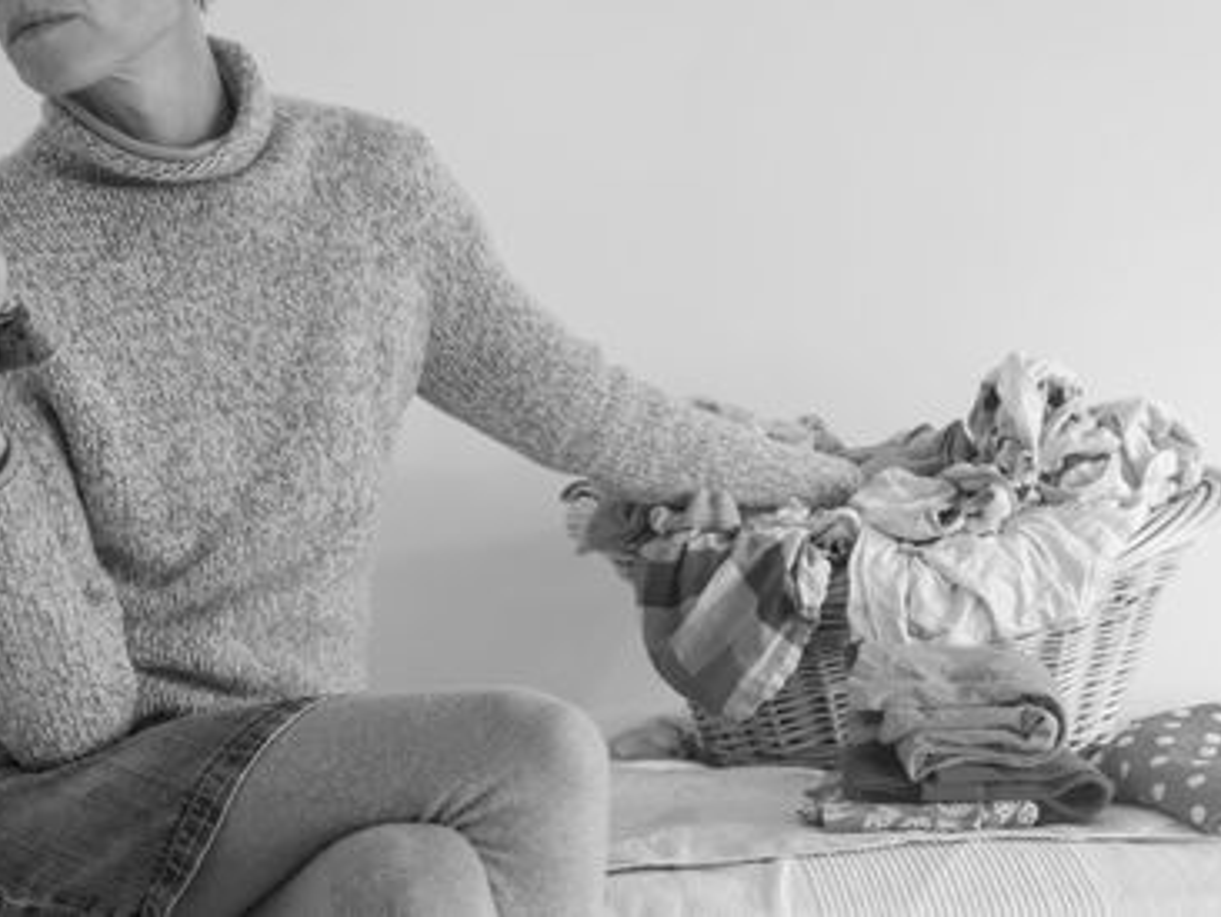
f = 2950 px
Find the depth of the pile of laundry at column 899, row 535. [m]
2.1
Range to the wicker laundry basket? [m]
2.1
